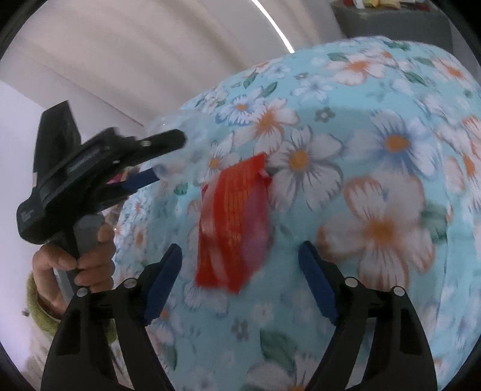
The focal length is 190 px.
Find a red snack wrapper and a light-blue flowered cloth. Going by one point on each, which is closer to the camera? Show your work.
Red snack wrapper: at (234, 223), depth ≈ 12.8 cm
Light-blue flowered cloth: at (376, 150), depth ≈ 10.1 cm
Compare the depths: 10.1 < 12.8
Answer: light-blue flowered cloth
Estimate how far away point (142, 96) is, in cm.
92.5
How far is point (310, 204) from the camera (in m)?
0.12
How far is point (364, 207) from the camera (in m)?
0.10
